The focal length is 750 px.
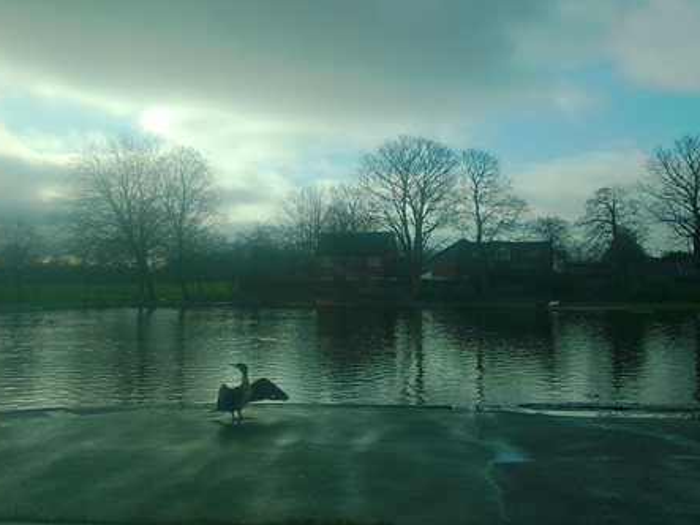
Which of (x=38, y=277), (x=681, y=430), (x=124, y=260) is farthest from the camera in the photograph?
(x=38, y=277)

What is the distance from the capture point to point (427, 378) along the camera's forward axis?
18039 millimetres

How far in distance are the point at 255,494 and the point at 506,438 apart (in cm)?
400

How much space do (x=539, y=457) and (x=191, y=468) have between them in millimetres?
3879

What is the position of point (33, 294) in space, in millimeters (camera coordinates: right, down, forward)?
(-24336, 2500, 56740)

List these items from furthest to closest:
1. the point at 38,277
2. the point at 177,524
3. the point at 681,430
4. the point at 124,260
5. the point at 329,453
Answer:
the point at 38,277 → the point at 124,260 → the point at 681,430 → the point at 329,453 → the point at 177,524

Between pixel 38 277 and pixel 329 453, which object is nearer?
pixel 329 453

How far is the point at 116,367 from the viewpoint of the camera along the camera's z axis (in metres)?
19.5

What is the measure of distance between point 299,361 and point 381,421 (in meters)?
10.4

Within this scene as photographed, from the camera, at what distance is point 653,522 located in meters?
6.42

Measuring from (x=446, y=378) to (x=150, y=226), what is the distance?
152 feet

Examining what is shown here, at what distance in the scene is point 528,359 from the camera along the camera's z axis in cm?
2197

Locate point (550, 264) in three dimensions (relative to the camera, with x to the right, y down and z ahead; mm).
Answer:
(20262, 246, 77895)

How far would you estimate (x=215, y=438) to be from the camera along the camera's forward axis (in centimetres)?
954

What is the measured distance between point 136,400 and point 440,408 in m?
5.89

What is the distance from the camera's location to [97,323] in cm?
3686

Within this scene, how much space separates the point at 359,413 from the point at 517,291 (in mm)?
49906

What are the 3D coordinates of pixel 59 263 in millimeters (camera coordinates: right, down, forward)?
(-29149, 82, 74035)

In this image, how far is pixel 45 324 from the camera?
35.5 metres

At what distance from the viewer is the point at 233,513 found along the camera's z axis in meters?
6.36

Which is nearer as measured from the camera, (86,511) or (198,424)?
(86,511)

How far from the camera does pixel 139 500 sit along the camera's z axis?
6.60 meters

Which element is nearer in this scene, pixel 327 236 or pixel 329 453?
pixel 329 453
